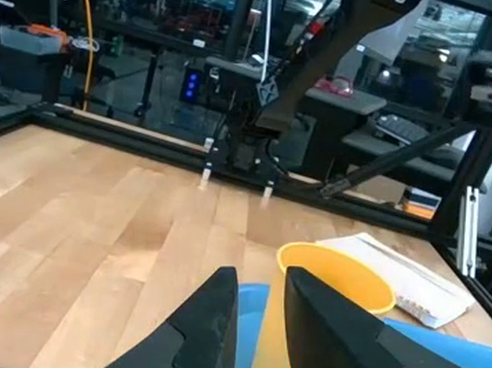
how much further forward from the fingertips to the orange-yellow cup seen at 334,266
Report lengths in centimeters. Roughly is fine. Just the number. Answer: 21
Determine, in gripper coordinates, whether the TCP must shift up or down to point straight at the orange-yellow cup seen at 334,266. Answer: down
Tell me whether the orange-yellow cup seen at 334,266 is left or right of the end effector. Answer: right
